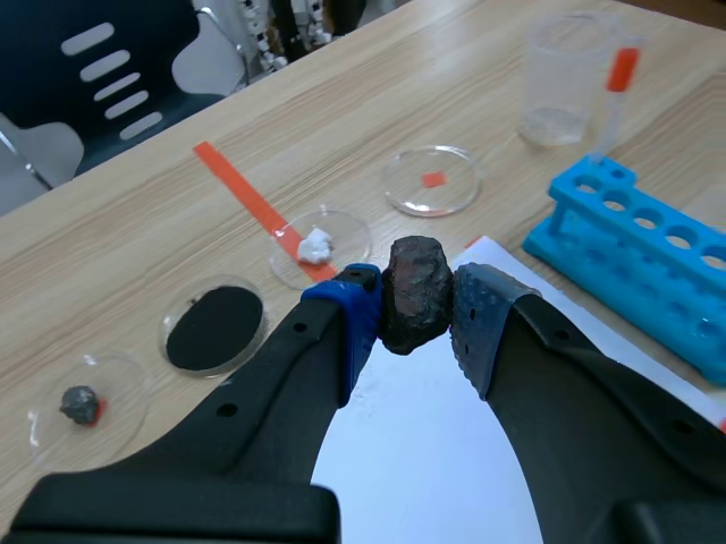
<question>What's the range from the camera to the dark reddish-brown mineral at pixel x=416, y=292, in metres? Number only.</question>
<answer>0.12</answer>
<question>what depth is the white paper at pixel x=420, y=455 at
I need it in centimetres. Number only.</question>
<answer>28</answer>
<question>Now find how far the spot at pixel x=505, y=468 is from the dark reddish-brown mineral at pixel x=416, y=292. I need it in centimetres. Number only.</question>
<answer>20</answer>
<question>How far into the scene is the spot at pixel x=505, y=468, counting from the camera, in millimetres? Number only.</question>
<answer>273</answer>
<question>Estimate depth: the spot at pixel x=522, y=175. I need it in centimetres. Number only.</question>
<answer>42</answer>
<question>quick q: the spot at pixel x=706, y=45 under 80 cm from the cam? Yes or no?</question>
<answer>yes</answer>
